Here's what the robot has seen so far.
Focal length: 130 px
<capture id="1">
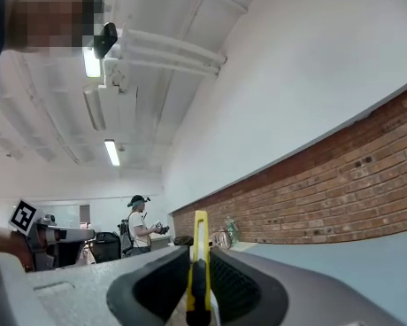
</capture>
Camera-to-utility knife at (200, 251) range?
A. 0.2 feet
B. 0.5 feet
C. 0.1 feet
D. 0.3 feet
D
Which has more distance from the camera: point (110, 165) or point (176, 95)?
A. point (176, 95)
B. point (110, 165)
B
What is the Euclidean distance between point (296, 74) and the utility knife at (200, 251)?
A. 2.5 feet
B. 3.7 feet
B
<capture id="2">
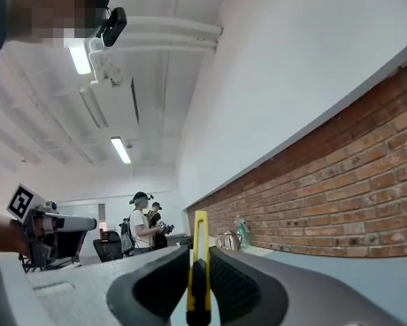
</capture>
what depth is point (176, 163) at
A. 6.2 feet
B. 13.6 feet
B
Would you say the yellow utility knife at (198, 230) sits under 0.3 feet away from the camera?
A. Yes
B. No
B
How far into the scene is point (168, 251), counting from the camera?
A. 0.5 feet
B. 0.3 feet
B
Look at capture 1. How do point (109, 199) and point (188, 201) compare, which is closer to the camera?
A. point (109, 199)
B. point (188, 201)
B
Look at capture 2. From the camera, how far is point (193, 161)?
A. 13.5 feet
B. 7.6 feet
B
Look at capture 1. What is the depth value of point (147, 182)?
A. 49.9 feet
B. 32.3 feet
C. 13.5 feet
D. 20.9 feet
C
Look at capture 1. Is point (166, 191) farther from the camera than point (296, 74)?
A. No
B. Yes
B
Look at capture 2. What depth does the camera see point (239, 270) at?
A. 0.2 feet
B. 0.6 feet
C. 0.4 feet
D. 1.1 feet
A
